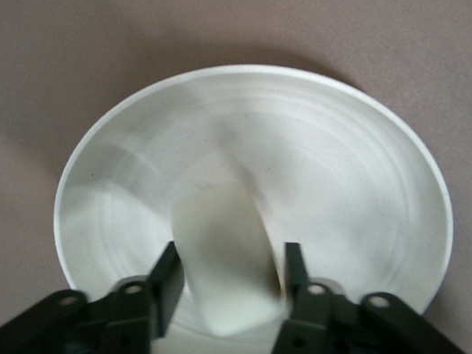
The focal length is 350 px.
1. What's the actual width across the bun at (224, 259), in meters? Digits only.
0.039
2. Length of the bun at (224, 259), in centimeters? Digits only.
6.7
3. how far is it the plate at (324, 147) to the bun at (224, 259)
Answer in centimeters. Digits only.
6.9
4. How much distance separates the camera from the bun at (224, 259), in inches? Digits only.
5.7
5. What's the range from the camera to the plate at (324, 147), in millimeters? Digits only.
166
